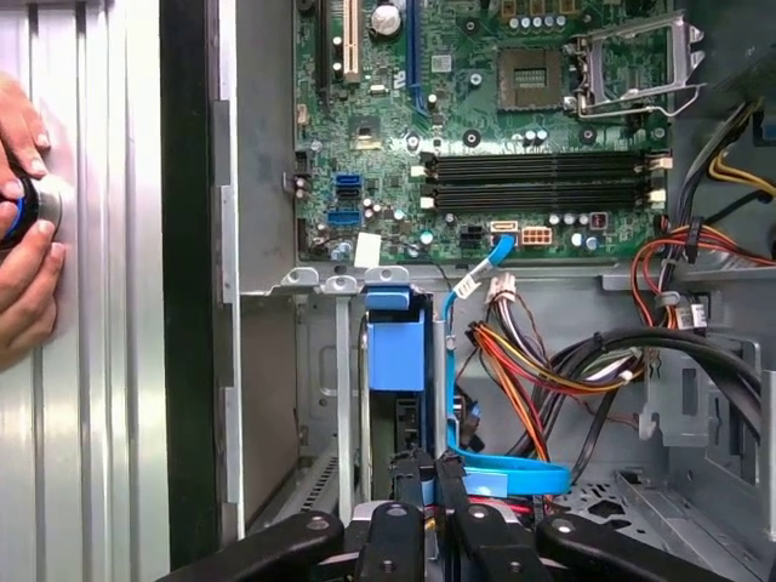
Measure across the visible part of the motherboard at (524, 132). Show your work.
True span ≈ 24.4 cm
Opposite edges: (296, 132), (668, 132)
Span in the image = 668 − 296 = 372 px
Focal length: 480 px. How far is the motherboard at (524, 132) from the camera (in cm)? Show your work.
Depth = focal length × true span ÷ span in the image = 480 × 24.4 ÷ 372 = 31.5 cm
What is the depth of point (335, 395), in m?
0.347
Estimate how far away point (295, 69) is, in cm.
33.5
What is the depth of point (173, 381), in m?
0.178
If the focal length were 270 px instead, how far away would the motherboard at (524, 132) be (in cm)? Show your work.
Depth = focal length × true span ÷ span in the image = 270 × 24.4 ÷ 372 = 17.7 cm
